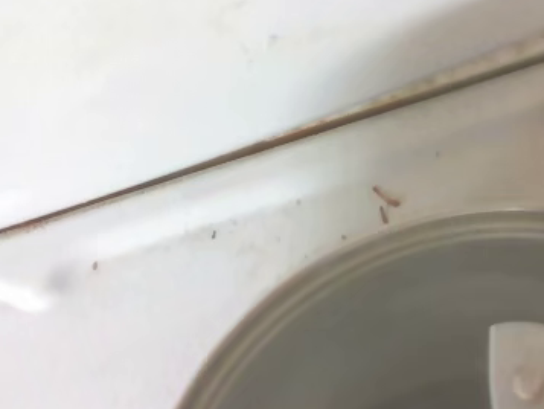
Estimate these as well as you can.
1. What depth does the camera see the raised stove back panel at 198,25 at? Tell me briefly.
Depth: 24.6 centimeters.
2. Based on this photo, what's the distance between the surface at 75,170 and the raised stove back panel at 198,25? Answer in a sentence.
I'd say 7.4 centimeters.
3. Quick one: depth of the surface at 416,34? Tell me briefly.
Estimated at 27.3 centimeters.
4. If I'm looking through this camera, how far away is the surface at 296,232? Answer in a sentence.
It's about 30.9 centimeters away.
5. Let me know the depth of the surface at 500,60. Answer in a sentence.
It's 29.8 centimeters away.
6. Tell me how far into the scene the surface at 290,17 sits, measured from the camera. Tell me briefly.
Approximately 25.2 centimeters.
